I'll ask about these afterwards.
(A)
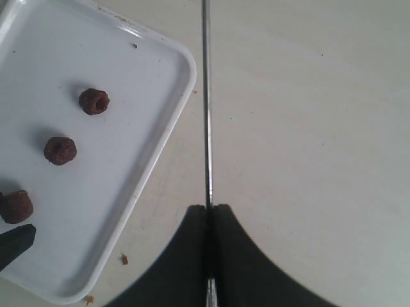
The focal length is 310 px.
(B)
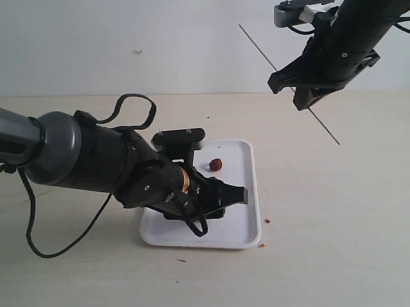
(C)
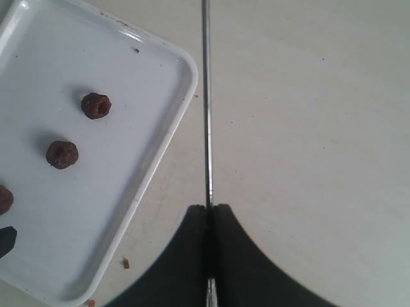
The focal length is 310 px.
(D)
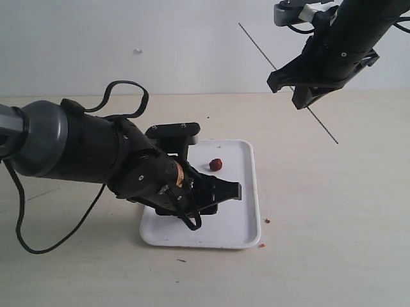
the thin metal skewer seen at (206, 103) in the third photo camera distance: 30.5 centimeters
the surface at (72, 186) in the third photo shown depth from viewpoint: 29.9 centimeters
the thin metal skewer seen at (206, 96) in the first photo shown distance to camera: 30.3 centimeters
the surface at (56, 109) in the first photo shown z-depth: 30.2 centimeters
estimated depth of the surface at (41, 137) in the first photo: 30.0 centimeters
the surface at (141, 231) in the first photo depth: 29.6 centimeters
